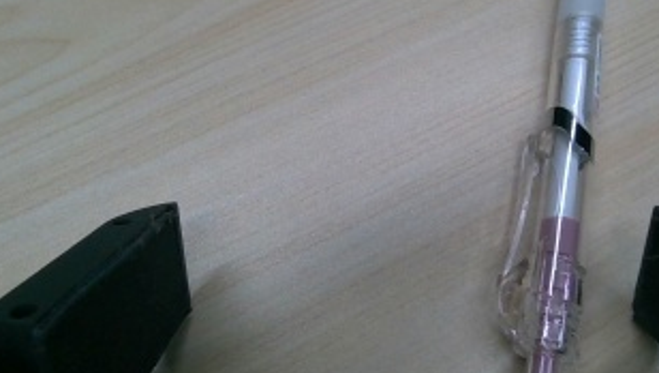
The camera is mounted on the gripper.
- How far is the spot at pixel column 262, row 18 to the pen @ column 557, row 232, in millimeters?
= 99
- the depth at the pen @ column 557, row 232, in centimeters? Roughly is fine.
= 10
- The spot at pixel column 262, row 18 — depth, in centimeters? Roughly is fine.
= 14
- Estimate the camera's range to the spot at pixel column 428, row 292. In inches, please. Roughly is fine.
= 4
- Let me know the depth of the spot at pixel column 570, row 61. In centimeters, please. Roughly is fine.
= 12
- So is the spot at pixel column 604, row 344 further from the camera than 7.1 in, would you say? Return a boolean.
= False
